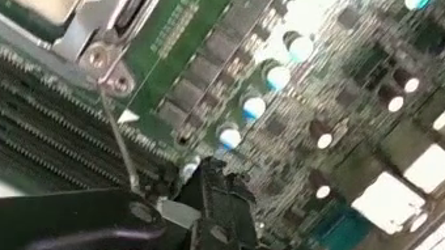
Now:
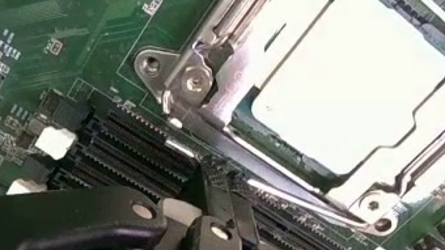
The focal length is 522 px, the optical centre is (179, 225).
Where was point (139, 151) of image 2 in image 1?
out of view
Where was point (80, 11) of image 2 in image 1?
out of view
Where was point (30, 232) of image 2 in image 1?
on the gripper
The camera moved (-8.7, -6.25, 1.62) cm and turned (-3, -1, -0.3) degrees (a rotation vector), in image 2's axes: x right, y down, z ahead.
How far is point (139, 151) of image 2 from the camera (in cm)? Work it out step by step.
Match in image 1: out of view, so can't triangulate
Depth by eye ≈ 16.3 cm
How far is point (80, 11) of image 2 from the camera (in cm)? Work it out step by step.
Match in image 1: out of view, so can't triangulate
Depth by eye ≈ 14.1 cm
